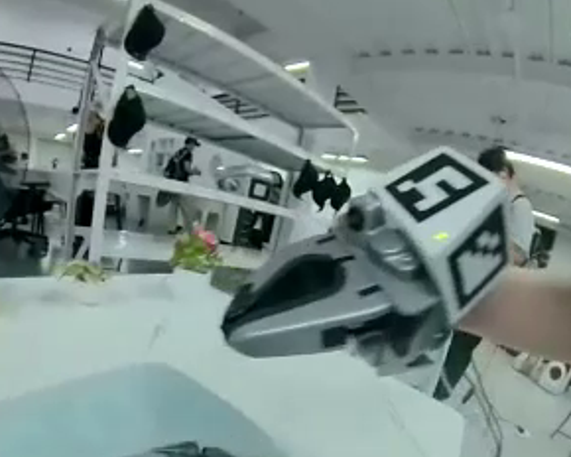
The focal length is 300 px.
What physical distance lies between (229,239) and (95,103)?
362.7 centimetres

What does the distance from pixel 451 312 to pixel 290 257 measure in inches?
4.53

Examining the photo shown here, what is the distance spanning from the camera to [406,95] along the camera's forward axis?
12.626 feet

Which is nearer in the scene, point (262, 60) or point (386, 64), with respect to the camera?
point (262, 60)

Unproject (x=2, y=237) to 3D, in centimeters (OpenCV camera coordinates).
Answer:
(-243.7, -7.2, 189.6)

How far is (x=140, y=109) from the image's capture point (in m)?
1.18

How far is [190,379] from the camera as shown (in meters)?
0.29

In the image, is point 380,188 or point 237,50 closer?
point 380,188

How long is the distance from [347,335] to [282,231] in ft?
9.30

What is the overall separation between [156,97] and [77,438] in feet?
4.91

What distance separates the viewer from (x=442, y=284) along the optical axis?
164mm

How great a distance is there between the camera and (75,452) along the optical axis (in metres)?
0.14

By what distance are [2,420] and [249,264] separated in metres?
1.81

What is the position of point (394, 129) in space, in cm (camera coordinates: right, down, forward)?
(161.8, -147.5, 455.7)

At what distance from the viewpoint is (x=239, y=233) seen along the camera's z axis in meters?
4.94

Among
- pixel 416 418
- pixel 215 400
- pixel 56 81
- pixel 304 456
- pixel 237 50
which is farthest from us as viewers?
pixel 56 81

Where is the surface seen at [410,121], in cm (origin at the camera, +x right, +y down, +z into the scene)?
(188.6, -162.6, 460.3)

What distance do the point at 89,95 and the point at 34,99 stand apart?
580.2cm

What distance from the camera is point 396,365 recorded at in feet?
0.73

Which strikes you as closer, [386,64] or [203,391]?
[203,391]

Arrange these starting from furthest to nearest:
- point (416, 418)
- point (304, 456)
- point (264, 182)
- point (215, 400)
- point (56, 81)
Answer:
point (56, 81), point (264, 182), point (416, 418), point (215, 400), point (304, 456)

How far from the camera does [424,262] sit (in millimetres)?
182

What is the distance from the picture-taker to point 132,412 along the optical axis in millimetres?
205
